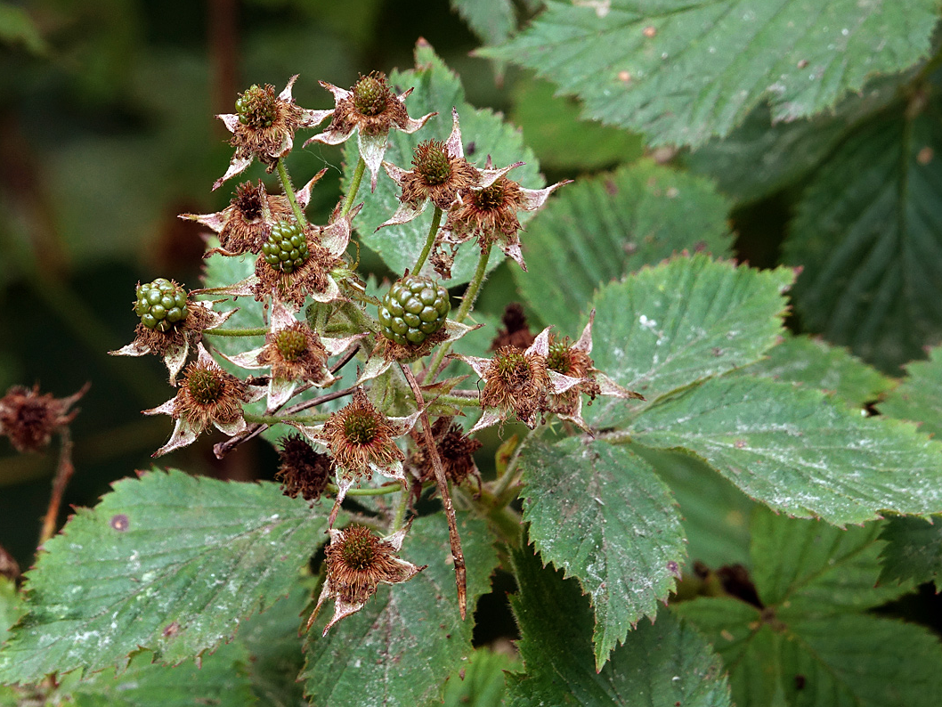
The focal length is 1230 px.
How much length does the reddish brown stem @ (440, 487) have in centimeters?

4.2 centimetres

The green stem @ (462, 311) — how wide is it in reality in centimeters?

0.2 centimetres

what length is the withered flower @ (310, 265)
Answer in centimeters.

2.2 centimetres

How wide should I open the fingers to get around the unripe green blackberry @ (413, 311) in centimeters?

1.1 centimetres

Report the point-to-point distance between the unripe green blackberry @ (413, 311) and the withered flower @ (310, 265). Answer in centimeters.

2.0 centimetres

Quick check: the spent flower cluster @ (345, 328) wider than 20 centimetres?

no

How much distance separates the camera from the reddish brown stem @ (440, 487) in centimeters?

20.1 centimetres

